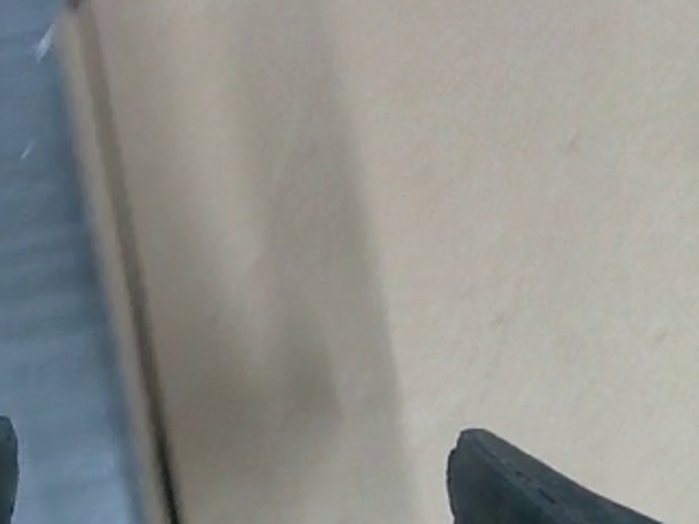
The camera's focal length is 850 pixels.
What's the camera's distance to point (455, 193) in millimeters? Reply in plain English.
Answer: Looking through the camera, point (455, 193) is about 183 mm away.
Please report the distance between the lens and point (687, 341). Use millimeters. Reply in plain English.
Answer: The image puts point (687, 341) at a depth of 200 mm.
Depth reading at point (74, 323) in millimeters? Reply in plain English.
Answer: Point (74, 323) lies at roughly 221 mm from the camera.
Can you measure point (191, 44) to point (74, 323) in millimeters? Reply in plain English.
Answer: A straight line from point (191, 44) to point (74, 323) would be 91 mm long.
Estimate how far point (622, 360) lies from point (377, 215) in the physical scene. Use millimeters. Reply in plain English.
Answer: Point (622, 360) lies at a distance from point (377, 215) of about 65 mm.
